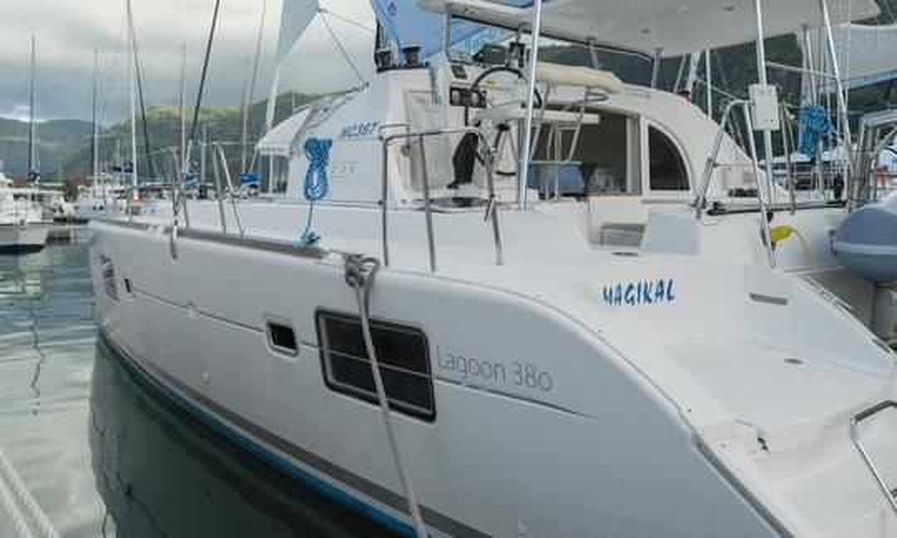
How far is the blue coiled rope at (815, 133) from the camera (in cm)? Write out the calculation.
Edge pixels: (812, 103), (811, 158)
True size ~ 32.2 cm
Size in pixels = sqrt((812 - 811)**2 + (158 - 103)**2) = 55 px
Focal length ~ 740 px
Distance from the camera = focal length * true size / size in pixels = 740 * 32.2 / 55 = 433.2 cm
